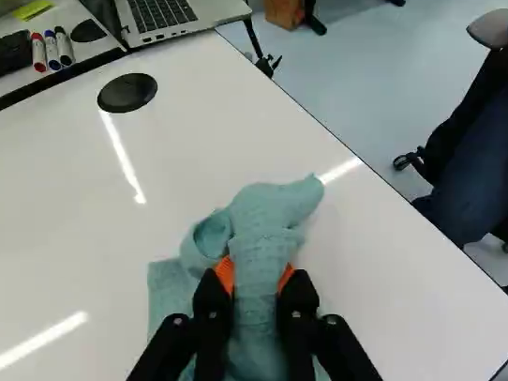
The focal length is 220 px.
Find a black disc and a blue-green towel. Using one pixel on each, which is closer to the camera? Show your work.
Black disc: at (127, 91), depth ≈ 33.2 cm
Blue-green towel: at (268, 221), depth ≈ 15.5 cm
Depths: 15.5 < 33.2
Closer to the camera: blue-green towel
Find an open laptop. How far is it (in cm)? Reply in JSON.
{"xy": [158, 14], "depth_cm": 39.3}
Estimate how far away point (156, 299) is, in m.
0.197
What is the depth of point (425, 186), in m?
1.122
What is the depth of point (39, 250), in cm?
23.0
